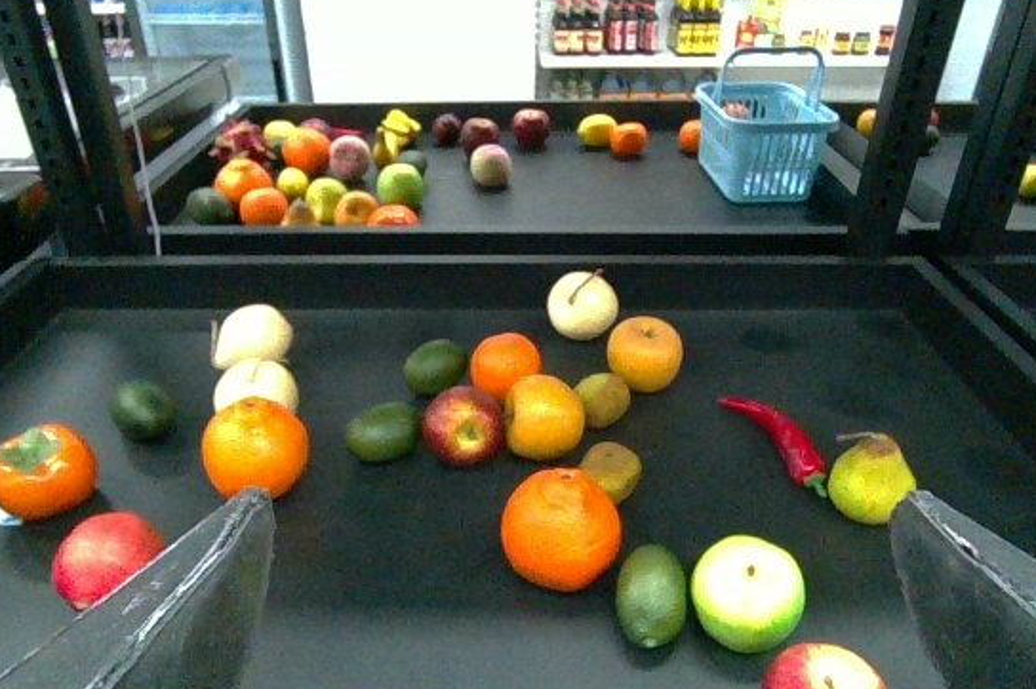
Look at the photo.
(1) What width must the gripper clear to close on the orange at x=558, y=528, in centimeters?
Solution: 9.8 cm
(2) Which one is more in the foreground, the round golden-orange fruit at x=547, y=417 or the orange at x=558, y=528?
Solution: the orange
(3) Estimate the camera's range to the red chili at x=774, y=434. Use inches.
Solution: 31.1 in
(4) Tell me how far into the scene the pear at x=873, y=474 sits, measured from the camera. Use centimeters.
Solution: 67.3 cm
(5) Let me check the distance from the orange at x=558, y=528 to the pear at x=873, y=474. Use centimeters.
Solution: 29.5 cm
